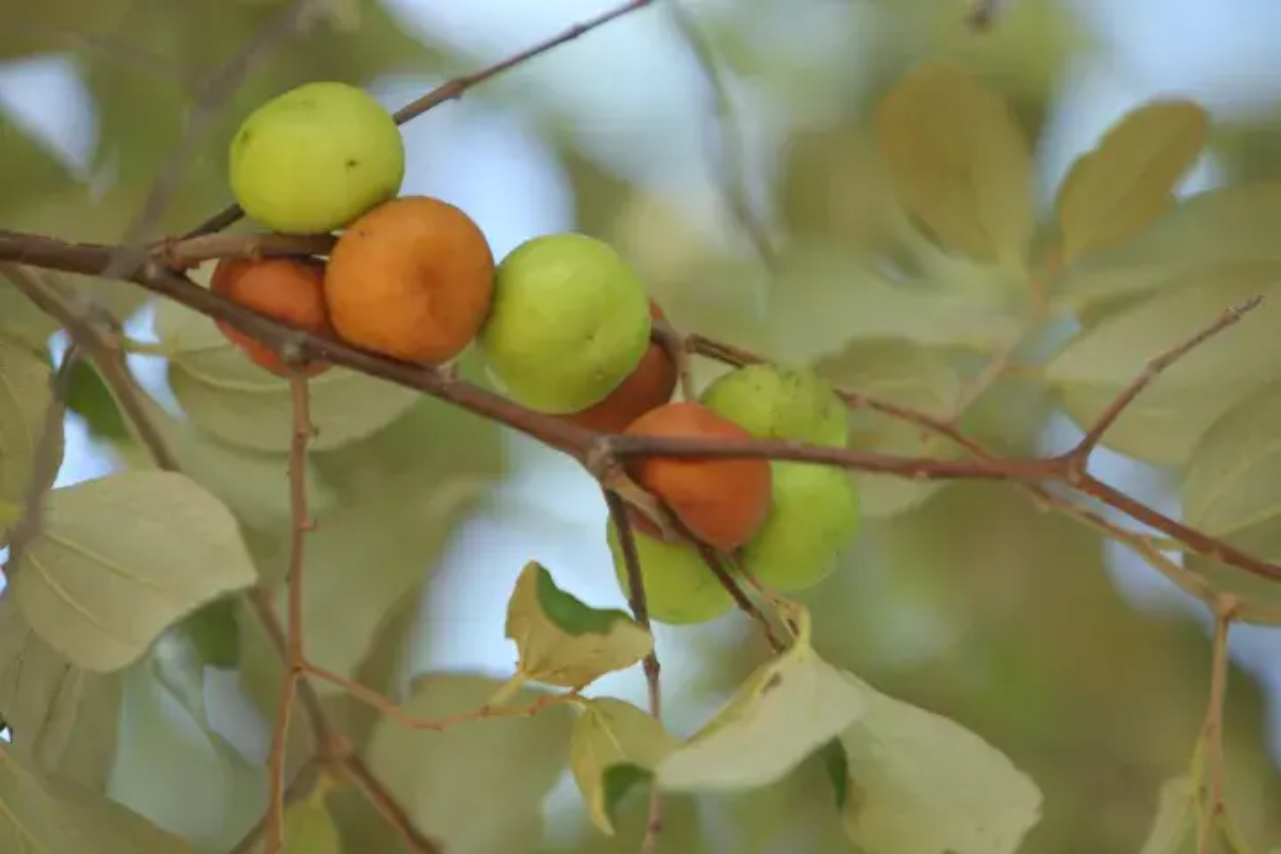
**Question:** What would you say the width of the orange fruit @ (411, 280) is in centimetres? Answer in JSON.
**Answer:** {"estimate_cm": 2.2}

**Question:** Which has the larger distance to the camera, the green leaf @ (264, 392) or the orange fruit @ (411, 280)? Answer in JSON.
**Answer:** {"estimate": "green leaf"}

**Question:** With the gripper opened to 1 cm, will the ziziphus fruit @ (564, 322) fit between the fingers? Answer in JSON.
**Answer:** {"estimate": false}

